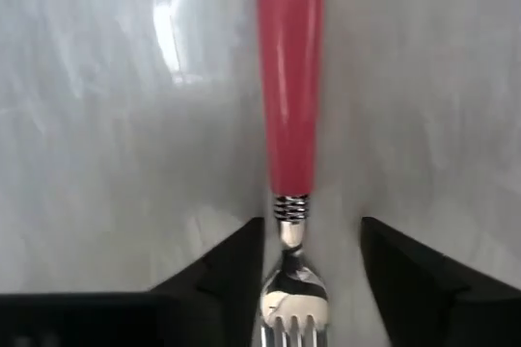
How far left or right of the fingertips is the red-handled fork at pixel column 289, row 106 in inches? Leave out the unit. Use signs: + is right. -0.3
